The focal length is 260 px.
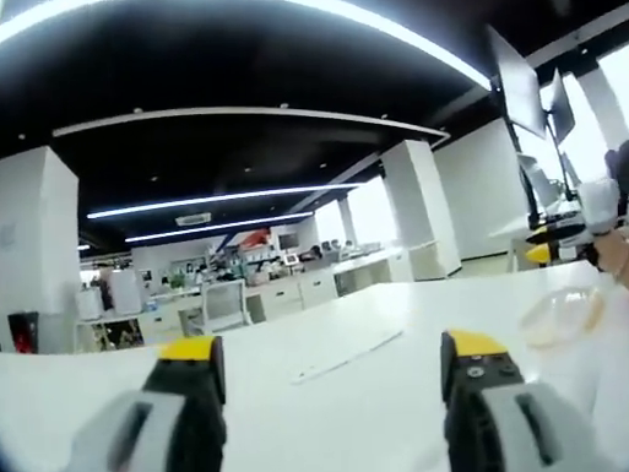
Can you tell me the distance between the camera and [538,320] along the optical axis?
32.1 centimetres

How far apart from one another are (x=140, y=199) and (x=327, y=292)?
3550 mm

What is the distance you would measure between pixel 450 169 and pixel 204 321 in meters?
4.875

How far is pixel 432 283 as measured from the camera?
950 millimetres

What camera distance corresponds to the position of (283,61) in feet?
6.889

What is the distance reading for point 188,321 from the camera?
2.064 metres

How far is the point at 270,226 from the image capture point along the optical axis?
5279 mm

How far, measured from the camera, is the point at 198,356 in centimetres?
8.6

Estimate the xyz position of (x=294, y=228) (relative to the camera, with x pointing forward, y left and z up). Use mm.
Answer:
(5287, 402, 149)

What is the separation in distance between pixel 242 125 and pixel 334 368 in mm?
3076

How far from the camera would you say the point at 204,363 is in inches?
3.23

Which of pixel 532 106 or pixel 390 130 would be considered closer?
pixel 532 106

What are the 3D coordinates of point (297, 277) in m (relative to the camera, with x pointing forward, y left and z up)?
(2.873, 0.194, -0.467)

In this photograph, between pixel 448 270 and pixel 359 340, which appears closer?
pixel 359 340

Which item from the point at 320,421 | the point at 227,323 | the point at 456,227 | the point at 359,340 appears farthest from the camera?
the point at 456,227

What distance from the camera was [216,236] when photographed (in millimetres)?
5002

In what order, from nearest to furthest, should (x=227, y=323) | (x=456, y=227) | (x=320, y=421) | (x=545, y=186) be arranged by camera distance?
(x=320, y=421), (x=545, y=186), (x=227, y=323), (x=456, y=227)

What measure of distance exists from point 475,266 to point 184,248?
17.923ft

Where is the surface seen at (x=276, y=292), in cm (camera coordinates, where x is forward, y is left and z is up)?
(237.8, 35.8, -53.1)

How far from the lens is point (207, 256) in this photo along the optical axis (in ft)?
15.271

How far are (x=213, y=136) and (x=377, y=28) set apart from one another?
2.281 m

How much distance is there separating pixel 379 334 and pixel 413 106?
12.378ft
